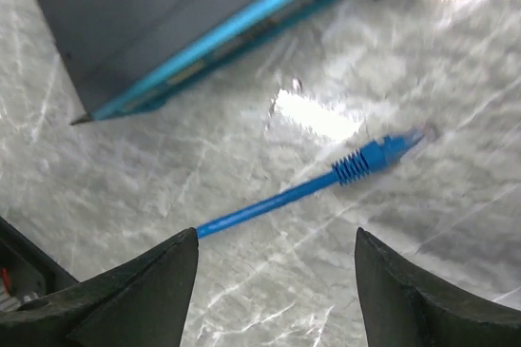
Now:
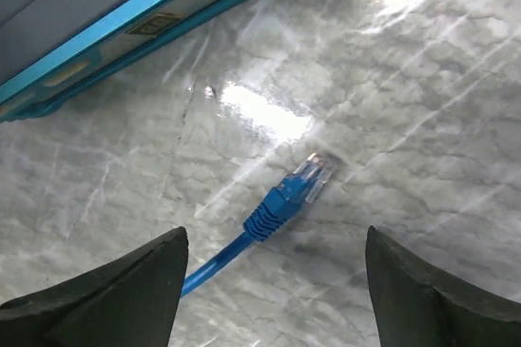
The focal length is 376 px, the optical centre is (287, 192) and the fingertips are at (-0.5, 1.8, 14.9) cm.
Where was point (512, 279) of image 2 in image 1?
out of view
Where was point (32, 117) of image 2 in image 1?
[144, 112]
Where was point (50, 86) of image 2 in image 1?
[171, 84]
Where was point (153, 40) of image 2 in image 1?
[250, 42]
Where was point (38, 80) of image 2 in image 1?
[165, 78]
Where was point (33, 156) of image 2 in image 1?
[140, 146]
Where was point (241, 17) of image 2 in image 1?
[326, 19]
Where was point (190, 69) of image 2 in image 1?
[280, 66]
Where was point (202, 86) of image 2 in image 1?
[290, 79]
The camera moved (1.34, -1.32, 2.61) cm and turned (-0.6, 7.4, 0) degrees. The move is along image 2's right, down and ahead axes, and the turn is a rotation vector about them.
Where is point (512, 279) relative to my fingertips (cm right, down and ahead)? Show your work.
In image 1: out of view, so can't triangulate
Depth: about 13.8 cm
Right of the camera = (x - centre x) * depth / focal length = (512 - 287) * 13.8 / 376 = 8.3 cm
Down from the camera = (y - centre y) * depth / focal length = (279 - 192) * 13.8 / 376 = 3.2 cm
Offset = (right, down, depth) - fingertips = (8.3, 3.2, 13.8) - (-0.5, 1.8, 14.9) = (8.8, 1.4, -1.1) cm
Would the fingertips close on that exact spot? no
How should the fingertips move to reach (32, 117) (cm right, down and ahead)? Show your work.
In image 1: (144, 112)
Lens distortion: small
Without the rotation = (144, 112) rotated by (0.6, -7.4, 0) degrees = (85, 103)
Disparity in x = 85 - 32 = 53 px
Pixels from centre = 85 - 287 = -202 px
Depth = (focal length * move right - pixels from centre * move ahead) / disparity = (376 * 1.34 - (-202) * 2.61) / 53 = (503.84 - (-527.22)) / 53 = 1031.06 / 53 = 19.5 cm
Right of the camera = (x - centre x) * depth / focal length = (32 - 287) * 19.5 / 376 = -13.2 cm
Down from the camera = (y - centre y) * depth / focal length = (117 - 192) * 19.5 / 376 = -3.9 cm
Offset = (right, down, depth) - fingertips = (-13.2, -3.9, 19.5) - (-0.5, 1.8, 14.9) = (-12.7, -5.7, 4.6) cm
Would the fingertips close on that exact spot? no
